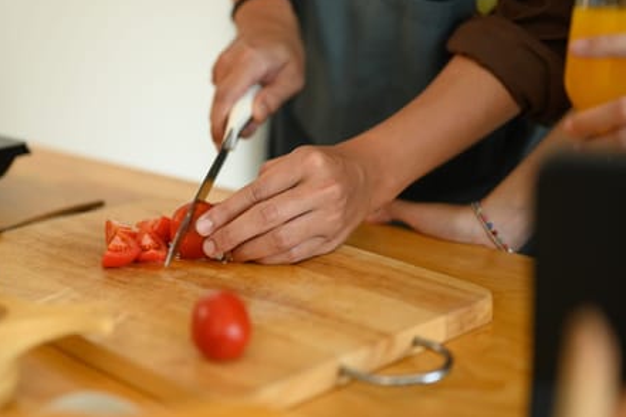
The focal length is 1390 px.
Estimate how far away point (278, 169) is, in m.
1.230
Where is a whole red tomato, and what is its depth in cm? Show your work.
Location: (220, 325)
Edges: (217, 291), (224, 359)
Size in pixels = sqrt((224 - 217)**2 + (359 - 291)**2) = 68 px
Real size ~ 4.9 cm
Distance = focal length * real size / size in pixels = 1390 * 4.9 / 68 = 100.2 cm
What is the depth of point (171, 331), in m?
1.058
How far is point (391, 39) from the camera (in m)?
1.535
